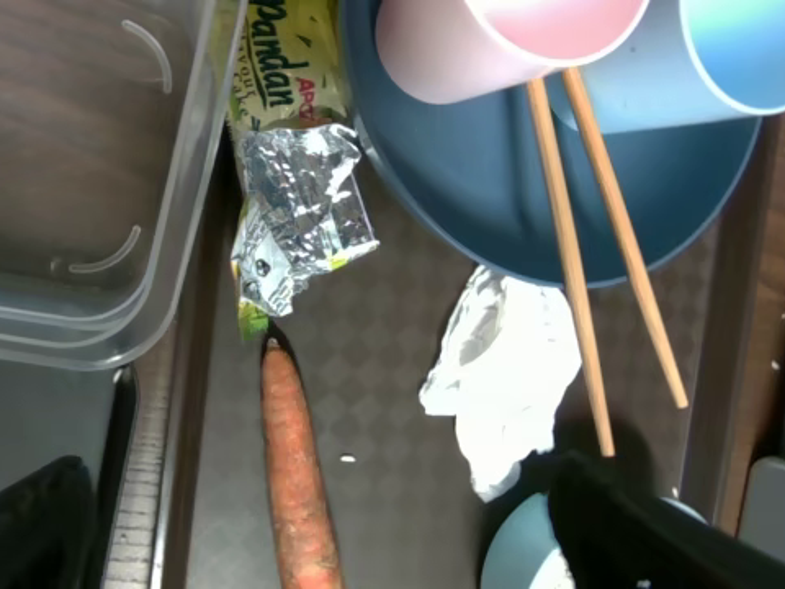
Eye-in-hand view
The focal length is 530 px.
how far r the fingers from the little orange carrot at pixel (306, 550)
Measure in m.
About 0.141 m.
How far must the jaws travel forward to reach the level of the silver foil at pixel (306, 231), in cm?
14.4 cm or so.
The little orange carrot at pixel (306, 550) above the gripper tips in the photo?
No.
